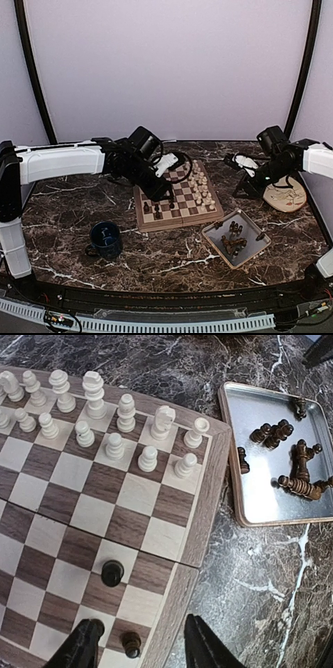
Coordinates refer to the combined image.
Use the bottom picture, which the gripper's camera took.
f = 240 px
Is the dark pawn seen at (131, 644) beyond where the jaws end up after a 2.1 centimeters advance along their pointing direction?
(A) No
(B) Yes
B
